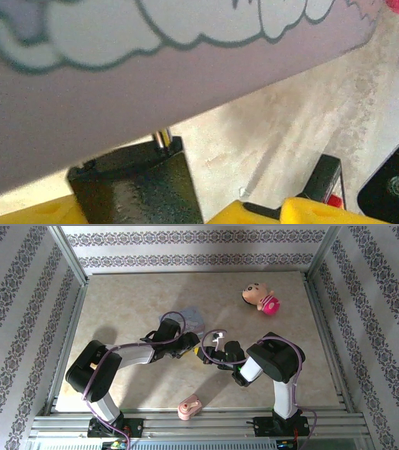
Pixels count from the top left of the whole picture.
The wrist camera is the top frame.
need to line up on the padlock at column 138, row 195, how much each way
11 millimetres to the left, 20 millimetres up.

